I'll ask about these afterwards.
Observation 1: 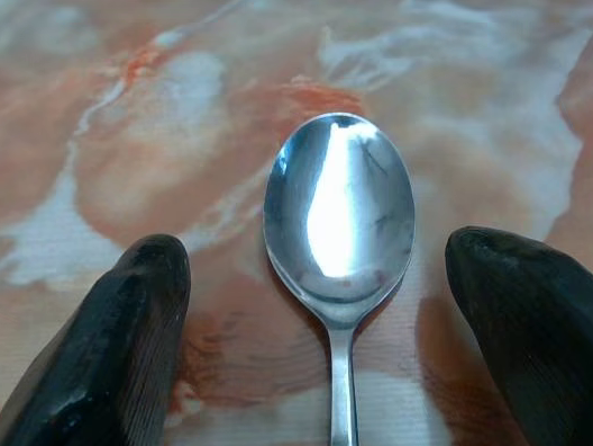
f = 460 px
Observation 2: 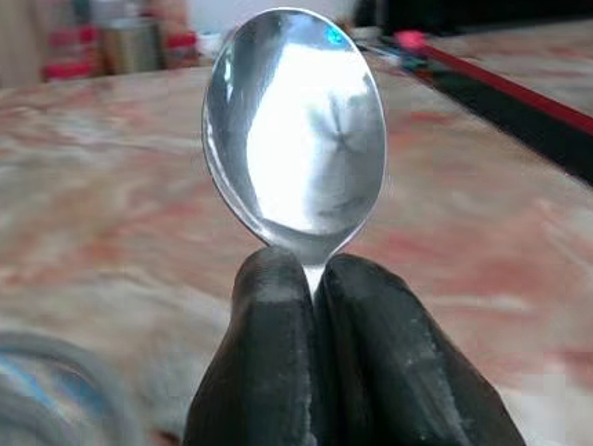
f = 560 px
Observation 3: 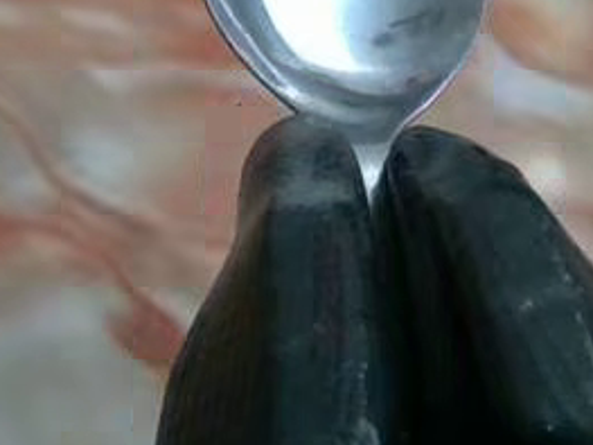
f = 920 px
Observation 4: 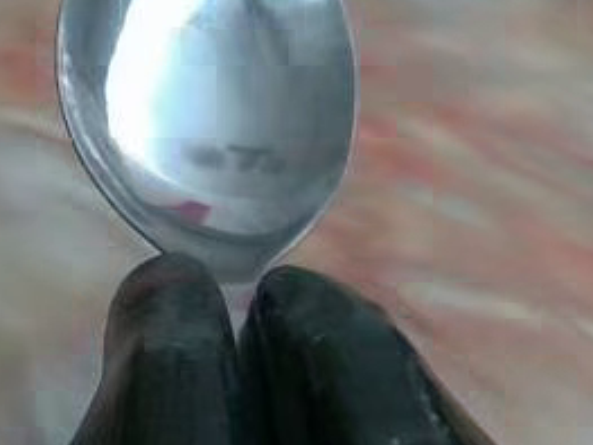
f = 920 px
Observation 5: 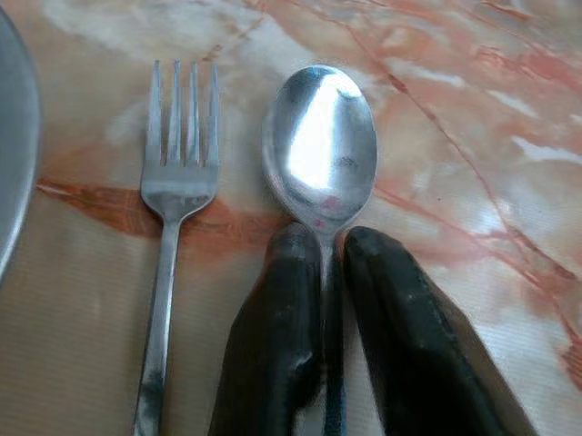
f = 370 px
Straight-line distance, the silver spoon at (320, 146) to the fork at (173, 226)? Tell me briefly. ~0.057 meters
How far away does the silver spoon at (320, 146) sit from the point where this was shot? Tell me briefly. Its depth is about 0.125 meters.
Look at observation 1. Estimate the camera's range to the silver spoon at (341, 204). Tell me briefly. 0.113 meters, roughly.
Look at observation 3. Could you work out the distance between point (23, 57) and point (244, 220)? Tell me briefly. 0.170 meters or so.
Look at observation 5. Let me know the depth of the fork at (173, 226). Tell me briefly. I'd estimate 0.097 meters.
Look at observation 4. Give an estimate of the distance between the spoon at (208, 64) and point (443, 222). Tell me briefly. About 0.155 meters, straight-line.
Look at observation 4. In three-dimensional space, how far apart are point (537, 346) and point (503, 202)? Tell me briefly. 0.058 meters or so.
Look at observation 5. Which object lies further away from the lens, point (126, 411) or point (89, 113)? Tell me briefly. I think point (89, 113).
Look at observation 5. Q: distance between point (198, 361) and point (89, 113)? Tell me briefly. 0.084 meters
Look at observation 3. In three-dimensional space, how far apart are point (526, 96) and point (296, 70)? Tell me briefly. I'd say 0.142 meters.
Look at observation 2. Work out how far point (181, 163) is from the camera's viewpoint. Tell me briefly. 0.507 meters or so.
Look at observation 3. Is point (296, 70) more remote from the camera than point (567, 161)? no
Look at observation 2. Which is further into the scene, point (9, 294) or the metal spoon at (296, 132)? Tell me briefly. Point (9, 294), by depth.
